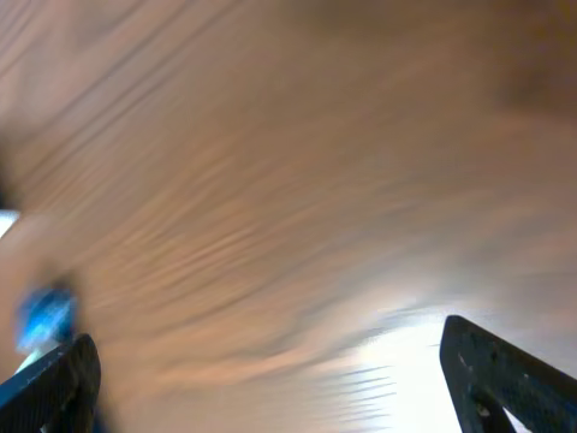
How far away does the spot at column 513, row 155 sit from the point where this was shot? Report lengths in meters. approx. 0.157 metres
Length of the straight line joining the spot at column 15, row 112 and the spot at column 316, row 326? Report lengths in meters. approx. 0.294 metres
I want to know how far the spot at column 22, row 107 is from the camera. Report lengths in meters. approx. 0.295 metres
Is the spot at column 555, row 182 set back farther from the camera than the spot at column 55, row 227? Write 1 for yes and 0 for no. 0
camera to the spot at column 415, row 64 distance pls
Report lengths in meters. approx. 0.165 metres
